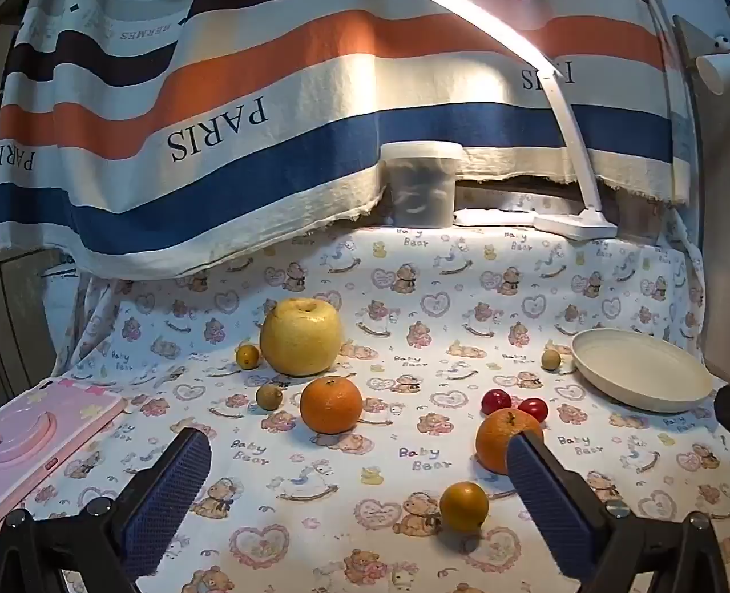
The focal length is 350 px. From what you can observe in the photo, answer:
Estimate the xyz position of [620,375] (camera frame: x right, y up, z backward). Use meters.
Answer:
(0.294, -0.083, -0.317)

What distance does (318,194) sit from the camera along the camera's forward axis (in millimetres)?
366

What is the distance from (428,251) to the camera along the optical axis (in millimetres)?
404

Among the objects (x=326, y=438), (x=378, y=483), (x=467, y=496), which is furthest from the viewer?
(x=326, y=438)

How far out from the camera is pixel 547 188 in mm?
496

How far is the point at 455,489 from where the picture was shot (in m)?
0.170

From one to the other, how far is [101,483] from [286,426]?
166mm

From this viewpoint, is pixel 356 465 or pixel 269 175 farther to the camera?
pixel 269 175

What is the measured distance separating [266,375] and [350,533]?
0.229 m

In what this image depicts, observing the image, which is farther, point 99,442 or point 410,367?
point 410,367

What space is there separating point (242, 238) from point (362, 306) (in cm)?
16.5

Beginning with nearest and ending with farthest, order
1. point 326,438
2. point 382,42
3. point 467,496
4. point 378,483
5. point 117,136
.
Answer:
1. point 467,496
2. point 378,483
3. point 326,438
4. point 117,136
5. point 382,42

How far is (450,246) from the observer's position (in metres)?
0.402

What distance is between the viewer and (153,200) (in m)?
0.348

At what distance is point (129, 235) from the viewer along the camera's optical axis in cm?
34.9

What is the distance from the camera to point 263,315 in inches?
17.11

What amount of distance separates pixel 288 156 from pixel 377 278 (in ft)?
0.577

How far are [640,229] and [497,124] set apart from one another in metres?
0.270

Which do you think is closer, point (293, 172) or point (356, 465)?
point (356, 465)

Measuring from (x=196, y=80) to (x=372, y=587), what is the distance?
0.478 m

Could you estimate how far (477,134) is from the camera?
42.1 cm

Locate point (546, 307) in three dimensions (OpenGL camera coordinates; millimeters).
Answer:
(239, -11, -418)

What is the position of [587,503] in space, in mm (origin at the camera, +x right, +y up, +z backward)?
(52, -46, -59)
